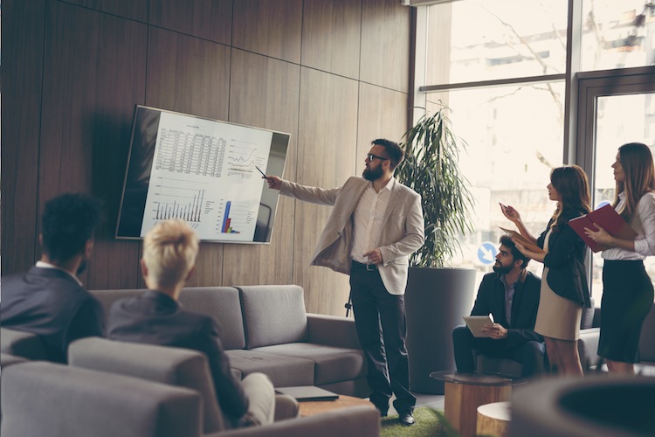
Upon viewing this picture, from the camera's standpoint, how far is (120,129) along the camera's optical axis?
4512 millimetres

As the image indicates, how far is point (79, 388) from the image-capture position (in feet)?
5.92

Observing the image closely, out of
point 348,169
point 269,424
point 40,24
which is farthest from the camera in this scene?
point 348,169

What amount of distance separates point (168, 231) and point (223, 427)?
619mm

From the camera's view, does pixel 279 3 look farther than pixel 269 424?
Yes

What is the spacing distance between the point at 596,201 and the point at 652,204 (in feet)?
8.20

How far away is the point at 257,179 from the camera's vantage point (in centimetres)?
530

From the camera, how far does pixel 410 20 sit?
698cm

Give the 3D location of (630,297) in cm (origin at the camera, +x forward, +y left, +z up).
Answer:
(361, -154, -40)

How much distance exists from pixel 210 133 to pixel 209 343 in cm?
314

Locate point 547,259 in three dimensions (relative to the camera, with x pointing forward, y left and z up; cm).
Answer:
(391, -121, -22)

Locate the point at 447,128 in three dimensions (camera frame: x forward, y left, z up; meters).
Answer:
(6.23, -1.05, 0.78)

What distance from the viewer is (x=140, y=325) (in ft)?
6.70

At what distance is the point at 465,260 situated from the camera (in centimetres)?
667

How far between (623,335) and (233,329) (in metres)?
2.48

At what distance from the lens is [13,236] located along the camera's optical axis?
3975 millimetres

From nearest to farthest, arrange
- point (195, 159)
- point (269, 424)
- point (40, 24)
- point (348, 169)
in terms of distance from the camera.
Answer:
point (269, 424) < point (40, 24) < point (195, 159) < point (348, 169)

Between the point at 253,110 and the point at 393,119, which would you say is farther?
the point at 393,119

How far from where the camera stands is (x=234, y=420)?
2.10 metres

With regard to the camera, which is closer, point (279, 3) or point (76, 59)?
point (76, 59)

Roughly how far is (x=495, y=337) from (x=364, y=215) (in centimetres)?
117

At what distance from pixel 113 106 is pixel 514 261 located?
282 centimetres

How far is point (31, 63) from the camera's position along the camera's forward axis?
4020 mm
